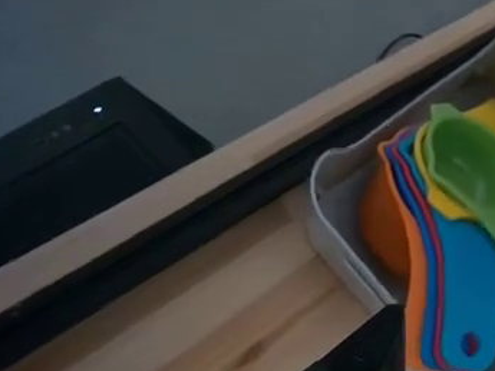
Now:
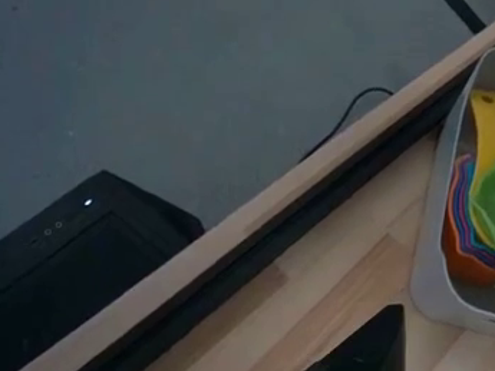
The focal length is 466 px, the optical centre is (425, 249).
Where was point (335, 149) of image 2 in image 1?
[364, 81]
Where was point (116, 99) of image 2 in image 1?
[144, 7]
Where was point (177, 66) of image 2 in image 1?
out of view
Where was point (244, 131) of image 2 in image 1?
[273, 60]
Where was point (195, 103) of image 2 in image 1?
[226, 23]
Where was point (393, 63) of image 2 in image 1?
[437, 10]
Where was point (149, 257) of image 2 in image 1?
[156, 176]
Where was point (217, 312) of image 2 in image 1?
[210, 245]
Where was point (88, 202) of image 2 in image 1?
[98, 110]
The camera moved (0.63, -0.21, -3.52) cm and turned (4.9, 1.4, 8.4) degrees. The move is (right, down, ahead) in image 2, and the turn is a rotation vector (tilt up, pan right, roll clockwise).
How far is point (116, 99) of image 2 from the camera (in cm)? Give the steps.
Same point in image 1: (144, 7)
Lens distortion: small
Without the rotation = (144, 7) rotated by (-4.9, -1.4, -8.4) degrees = (110, 95)
Disparity in x = 110 − 116 = -6 px, too small to triangulate
Depth ≈ 122.0 cm
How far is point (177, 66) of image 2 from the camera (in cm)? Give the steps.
Same point in image 1: out of view, so can't triangulate
Depth ≈ 130.5 cm
